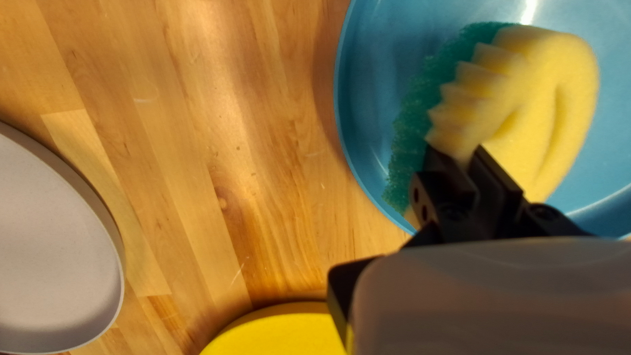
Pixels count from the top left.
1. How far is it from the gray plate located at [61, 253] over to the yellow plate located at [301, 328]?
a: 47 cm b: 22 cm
b
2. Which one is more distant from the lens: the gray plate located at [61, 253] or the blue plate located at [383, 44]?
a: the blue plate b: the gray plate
b
